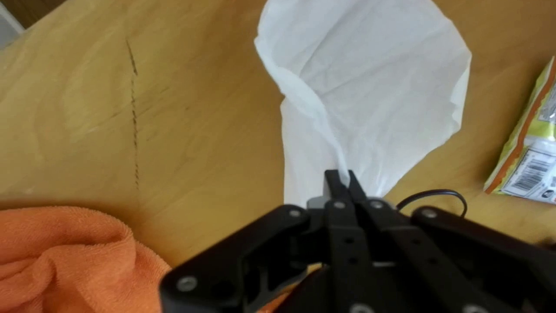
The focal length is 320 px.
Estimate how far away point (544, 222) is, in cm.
33.7
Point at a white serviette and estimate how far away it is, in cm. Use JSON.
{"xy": [382, 82], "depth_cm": 24.1}
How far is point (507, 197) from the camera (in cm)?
31.5
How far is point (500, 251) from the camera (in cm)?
9.9
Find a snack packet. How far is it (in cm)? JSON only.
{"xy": [532, 152], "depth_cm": 26.6}
